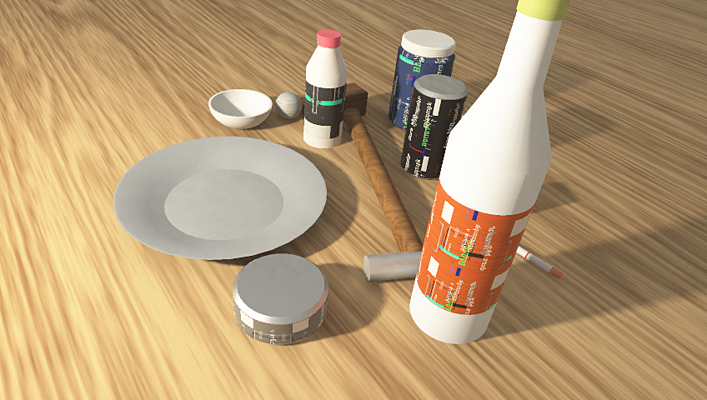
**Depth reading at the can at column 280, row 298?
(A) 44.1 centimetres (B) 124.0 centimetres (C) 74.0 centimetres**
(A)

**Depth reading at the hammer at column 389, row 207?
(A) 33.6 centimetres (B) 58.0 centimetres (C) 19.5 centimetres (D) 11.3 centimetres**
(B)

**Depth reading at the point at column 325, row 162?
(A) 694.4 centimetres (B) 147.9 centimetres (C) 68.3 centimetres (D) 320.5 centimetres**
(C)

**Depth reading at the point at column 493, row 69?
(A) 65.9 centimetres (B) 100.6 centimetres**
(B)

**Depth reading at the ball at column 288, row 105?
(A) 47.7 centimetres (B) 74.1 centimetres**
(B)

